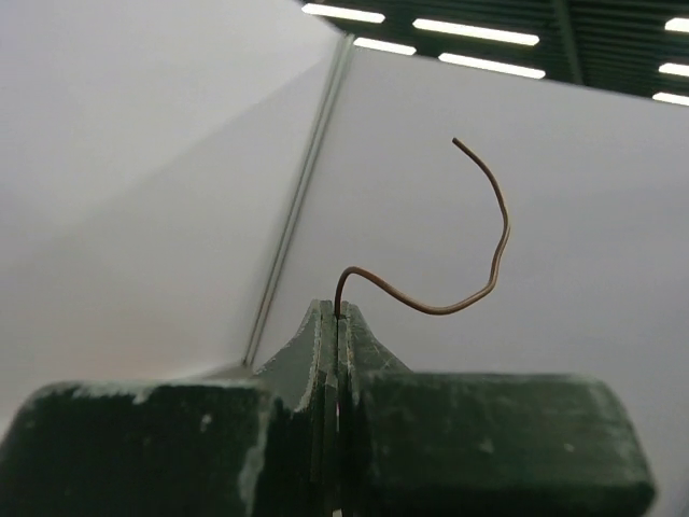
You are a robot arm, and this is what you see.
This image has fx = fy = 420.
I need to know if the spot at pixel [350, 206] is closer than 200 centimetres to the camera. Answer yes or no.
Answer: yes
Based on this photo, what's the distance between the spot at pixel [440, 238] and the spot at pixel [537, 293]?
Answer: 0.233 metres
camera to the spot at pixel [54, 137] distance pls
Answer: 0.648 metres
